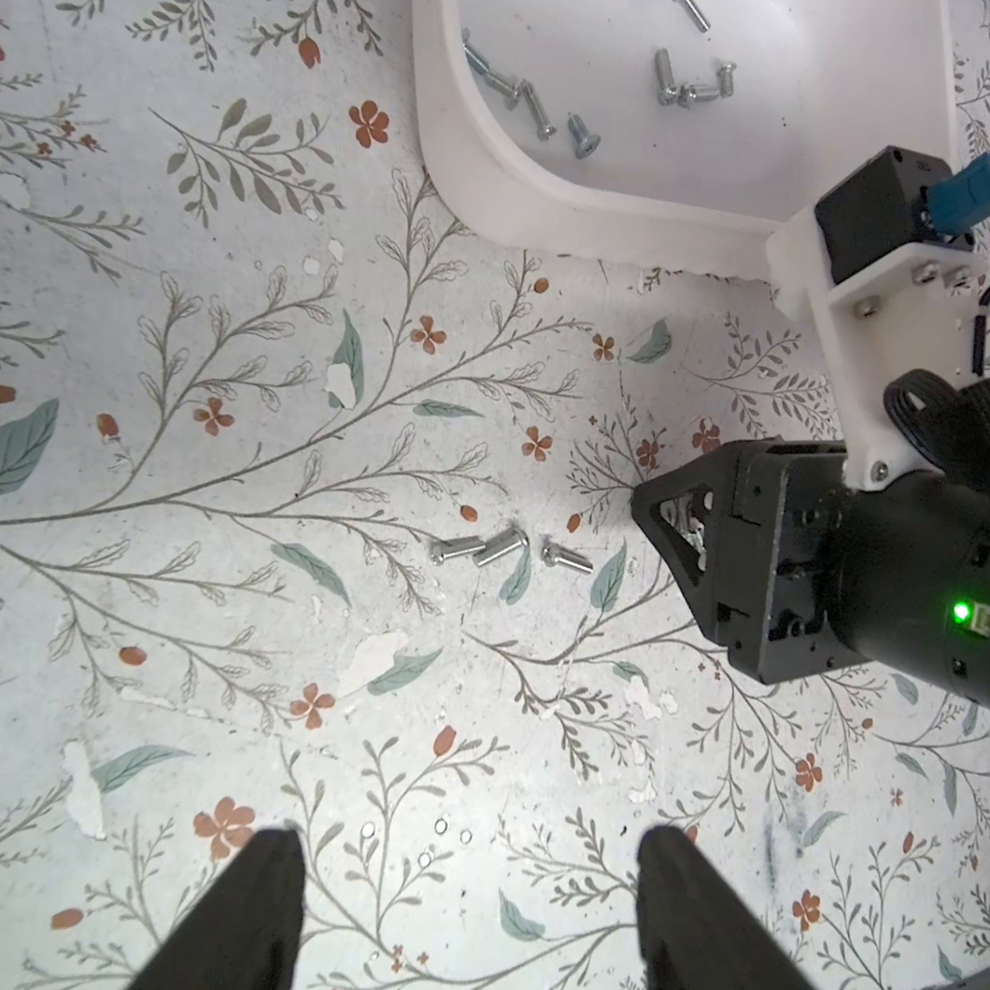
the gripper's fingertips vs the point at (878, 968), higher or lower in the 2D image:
higher
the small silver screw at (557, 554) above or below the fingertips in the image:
above
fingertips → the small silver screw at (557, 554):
177 mm
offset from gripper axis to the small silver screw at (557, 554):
right: 32 mm, down: 50 mm
